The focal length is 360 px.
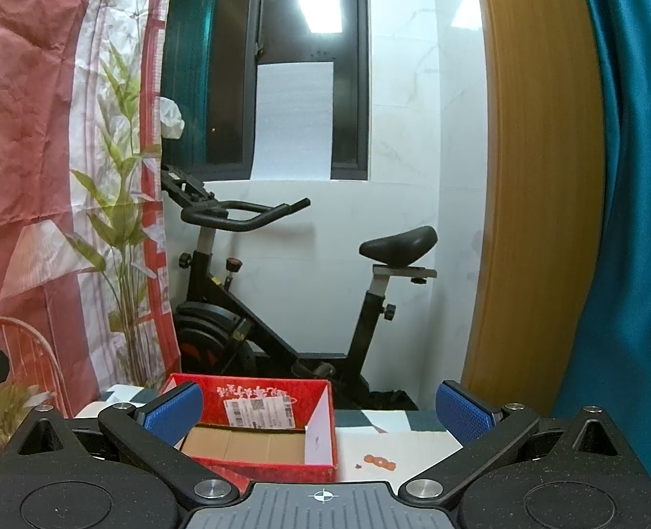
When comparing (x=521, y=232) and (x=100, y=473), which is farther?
(x=521, y=232)

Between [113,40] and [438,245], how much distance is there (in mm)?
1227

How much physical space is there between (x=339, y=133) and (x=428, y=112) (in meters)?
0.376

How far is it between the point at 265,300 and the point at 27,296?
985mm

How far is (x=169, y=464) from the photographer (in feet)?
0.206

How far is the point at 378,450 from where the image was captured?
23.71 inches

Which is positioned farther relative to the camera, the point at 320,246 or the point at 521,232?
the point at 320,246

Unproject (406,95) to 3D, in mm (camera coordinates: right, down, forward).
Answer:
(300, -635, 1216)

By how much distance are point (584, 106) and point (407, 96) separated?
706 millimetres

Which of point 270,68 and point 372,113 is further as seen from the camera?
point 270,68

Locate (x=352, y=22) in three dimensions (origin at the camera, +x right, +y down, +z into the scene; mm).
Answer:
(119, -1055, 1300)

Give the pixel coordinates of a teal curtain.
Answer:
(649, 203)

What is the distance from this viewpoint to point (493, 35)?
62.0 centimetres

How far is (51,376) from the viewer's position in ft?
1.773

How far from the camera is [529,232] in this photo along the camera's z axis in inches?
27.89

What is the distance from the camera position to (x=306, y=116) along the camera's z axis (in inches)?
55.38

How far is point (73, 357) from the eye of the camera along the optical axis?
0.617 m

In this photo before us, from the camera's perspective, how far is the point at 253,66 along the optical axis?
1.374m
